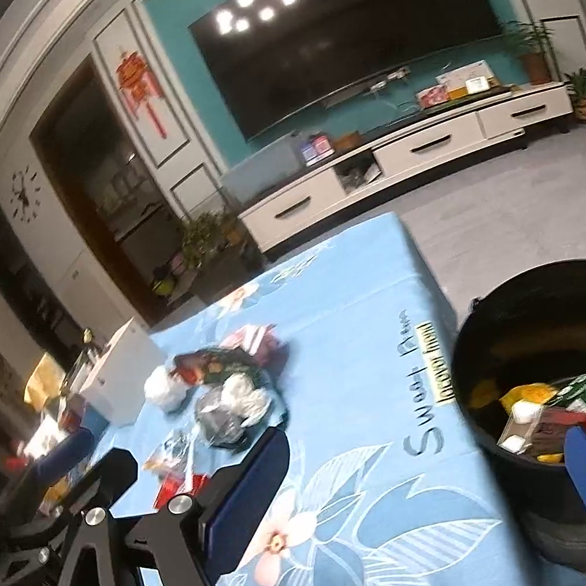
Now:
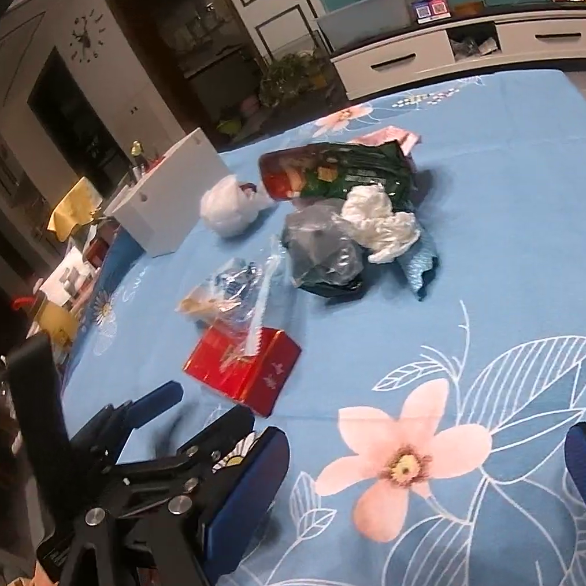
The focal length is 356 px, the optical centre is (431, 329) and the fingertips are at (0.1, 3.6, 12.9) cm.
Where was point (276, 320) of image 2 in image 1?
[205, 468]
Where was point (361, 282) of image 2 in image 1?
[246, 438]
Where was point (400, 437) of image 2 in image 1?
[272, 526]
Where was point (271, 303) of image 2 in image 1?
[199, 457]
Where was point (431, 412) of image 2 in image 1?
[286, 509]
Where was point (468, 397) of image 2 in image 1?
[304, 496]
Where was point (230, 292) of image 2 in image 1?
[174, 453]
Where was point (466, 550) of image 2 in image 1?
[310, 584]
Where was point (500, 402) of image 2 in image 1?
[320, 496]
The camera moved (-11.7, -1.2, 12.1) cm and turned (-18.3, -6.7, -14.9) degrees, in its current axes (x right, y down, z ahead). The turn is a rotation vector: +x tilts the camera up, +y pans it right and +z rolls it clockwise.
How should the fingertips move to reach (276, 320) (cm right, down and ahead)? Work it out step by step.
Same point in image 1: (205, 468)
Lens distortion: too large to triangulate
Estimated depth ≈ 26.4 cm
Right of the camera ≈ -12.3 cm
Down from the camera ≈ -0.7 cm
Offset = (right, down, depth) - fingertips = (-12.3, -0.7, 26.4) - (0.1, 3.6, 12.9) = (-12.4, -4.3, 13.5) cm
Is that point where the fingertips would close? no
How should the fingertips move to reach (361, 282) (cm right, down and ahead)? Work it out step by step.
Same point in image 1: (246, 438)
Lens distortion: too large to triangulate
Estimated depth ≈ 24.6 cm
Right of the camera = (x - centre x) * depth / focal length = (361 - 431) * 24.6 / 356 = -4.8 cm
Down from the camera = (y - centre y) * depth / focal length = (282 - 329) * 24.6 / 356 = -3.2 cm
Offset = (right, down, depth) - fingertips = (-4.8, -3.2, 24.6) - (0.1, 3.6, 12.9) = (-4.9, -6.8, 11.7) cm
Is that point where the fingertips would close? no
